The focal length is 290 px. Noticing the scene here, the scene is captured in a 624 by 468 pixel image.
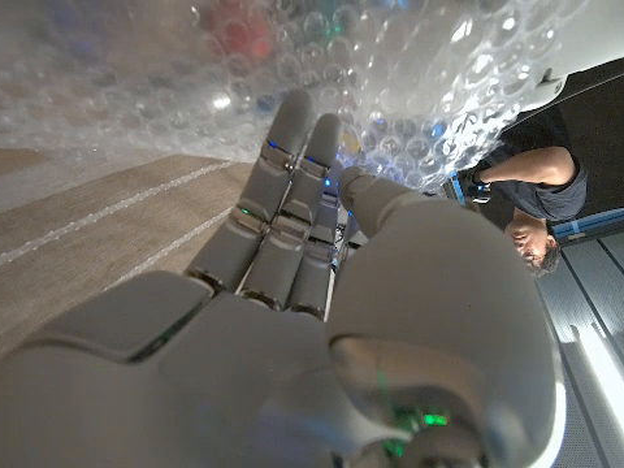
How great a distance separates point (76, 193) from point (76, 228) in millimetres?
58

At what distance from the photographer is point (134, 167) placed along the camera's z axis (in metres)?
0.627

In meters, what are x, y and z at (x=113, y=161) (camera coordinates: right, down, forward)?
(-0.374, -0.126, 0.599)

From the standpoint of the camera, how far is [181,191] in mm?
692

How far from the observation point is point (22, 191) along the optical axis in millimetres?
479

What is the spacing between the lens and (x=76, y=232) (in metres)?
0.512

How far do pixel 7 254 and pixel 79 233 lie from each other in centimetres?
8.7

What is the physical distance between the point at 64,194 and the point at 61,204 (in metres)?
0.018

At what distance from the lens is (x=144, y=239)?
59.5 cm

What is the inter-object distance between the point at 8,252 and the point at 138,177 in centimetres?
23.3

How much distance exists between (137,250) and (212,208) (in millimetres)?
205

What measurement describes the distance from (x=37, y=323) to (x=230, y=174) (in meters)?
0.499

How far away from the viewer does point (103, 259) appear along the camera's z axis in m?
0.530

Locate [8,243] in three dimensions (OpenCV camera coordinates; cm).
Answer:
(-41.9, 1.4, 44.9)

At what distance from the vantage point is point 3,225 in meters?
0.450

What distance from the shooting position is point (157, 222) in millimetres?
625

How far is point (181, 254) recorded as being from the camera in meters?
0.642

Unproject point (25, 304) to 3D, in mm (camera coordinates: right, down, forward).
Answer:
(-393, 92, 440)
